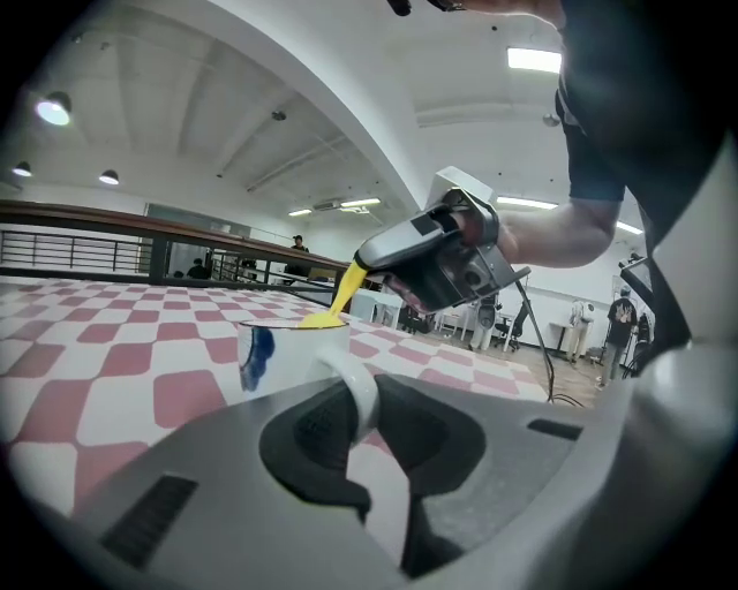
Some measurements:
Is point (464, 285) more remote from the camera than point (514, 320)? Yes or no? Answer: no
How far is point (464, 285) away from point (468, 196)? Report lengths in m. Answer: 0.094 m
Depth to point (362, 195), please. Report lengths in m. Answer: 3.848 m
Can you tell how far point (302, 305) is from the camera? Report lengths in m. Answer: 0.618 m
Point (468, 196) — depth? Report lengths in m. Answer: 0.149 m
